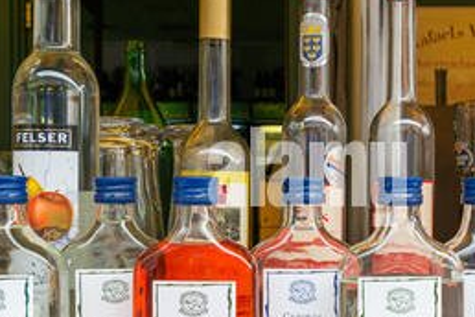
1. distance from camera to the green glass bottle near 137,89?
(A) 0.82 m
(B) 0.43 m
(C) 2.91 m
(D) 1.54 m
(D)
